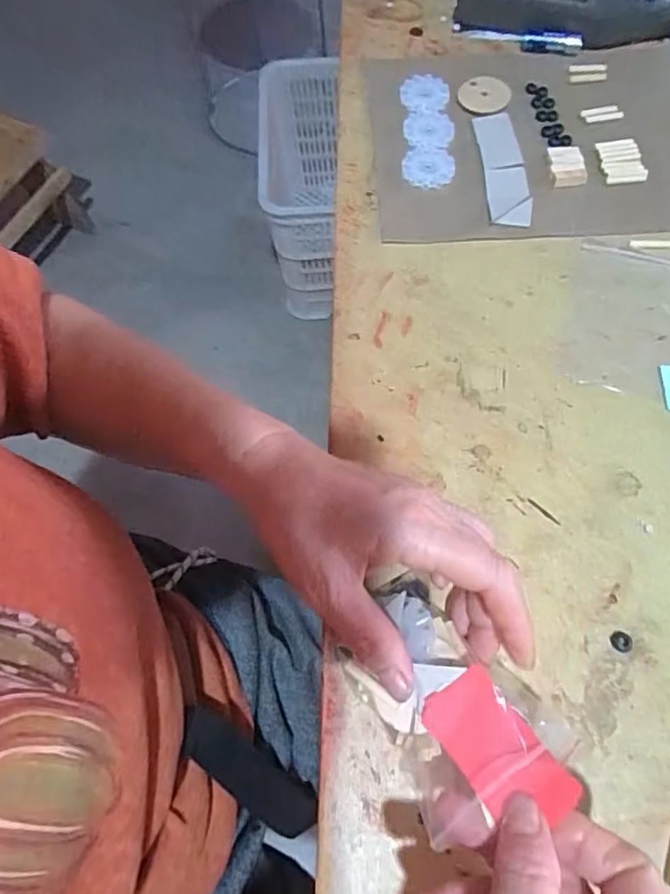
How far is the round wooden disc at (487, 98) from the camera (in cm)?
44.8
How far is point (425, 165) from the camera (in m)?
0.414
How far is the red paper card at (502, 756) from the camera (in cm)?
22.2
